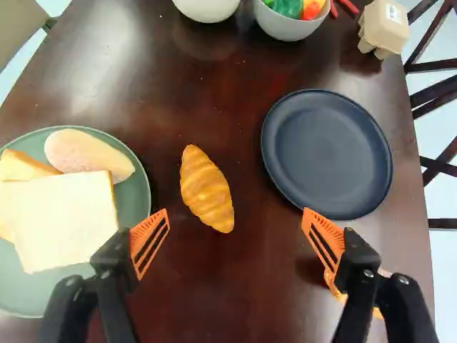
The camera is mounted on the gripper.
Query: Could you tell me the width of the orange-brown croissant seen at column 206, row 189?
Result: 7 centimeters
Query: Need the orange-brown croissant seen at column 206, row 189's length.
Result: 12 centimeters
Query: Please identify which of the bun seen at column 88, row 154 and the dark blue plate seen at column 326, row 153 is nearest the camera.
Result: The bun
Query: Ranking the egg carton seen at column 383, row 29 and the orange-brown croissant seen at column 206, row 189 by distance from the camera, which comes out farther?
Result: The egg carton
